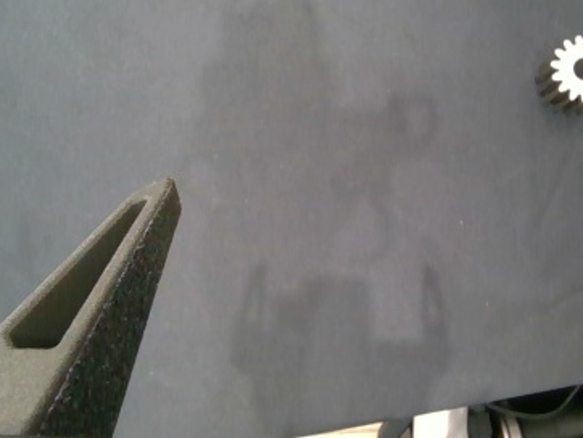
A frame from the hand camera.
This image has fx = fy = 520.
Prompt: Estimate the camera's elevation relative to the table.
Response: It's 33.5 centimetres up.

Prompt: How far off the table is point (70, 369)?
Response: It's 25.9 centimetres up.

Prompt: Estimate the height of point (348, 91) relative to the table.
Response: It's 0.0 centimetres up.

